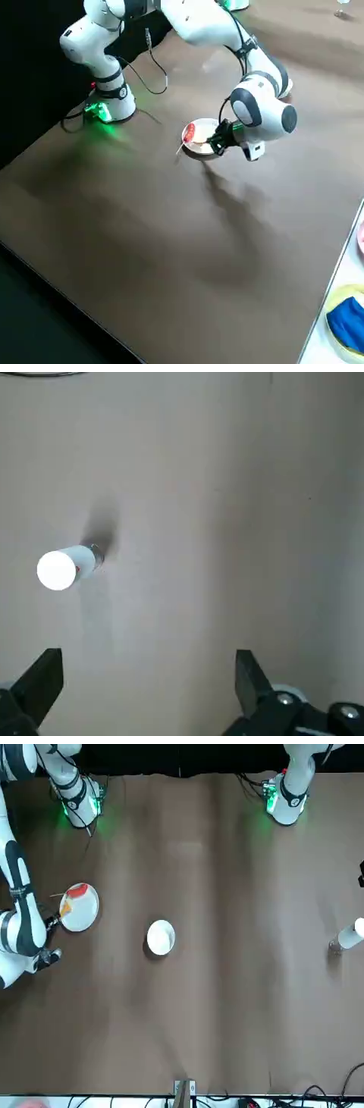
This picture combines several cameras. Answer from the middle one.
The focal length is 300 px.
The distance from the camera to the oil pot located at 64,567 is 44.2 cm.
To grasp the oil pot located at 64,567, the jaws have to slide left.
